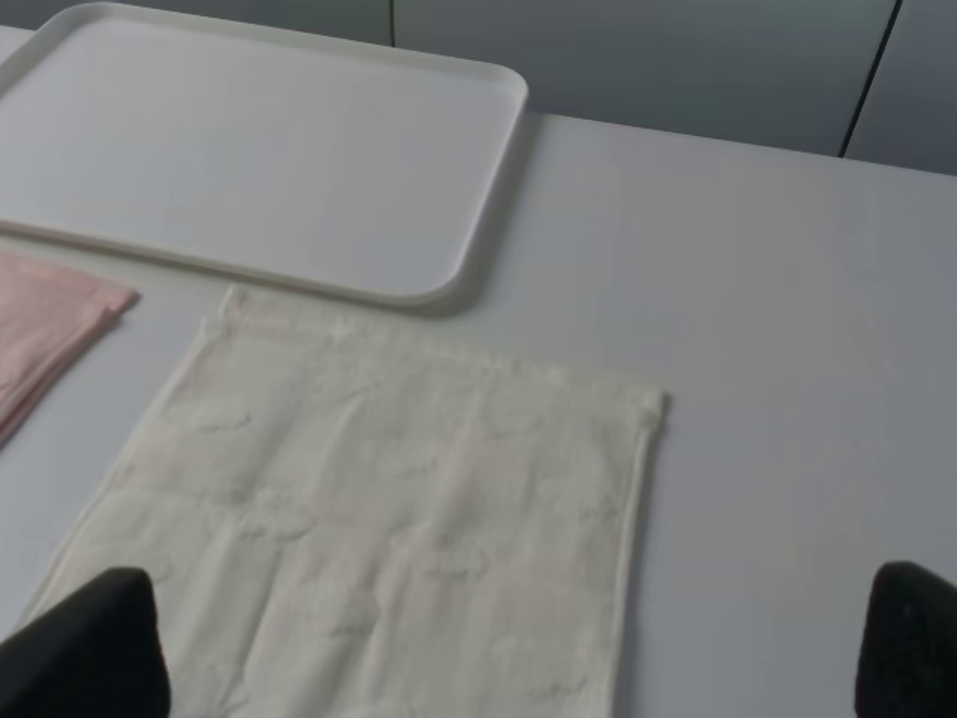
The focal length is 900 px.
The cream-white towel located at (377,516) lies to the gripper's left.
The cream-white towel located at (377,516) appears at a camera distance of 418 mm.
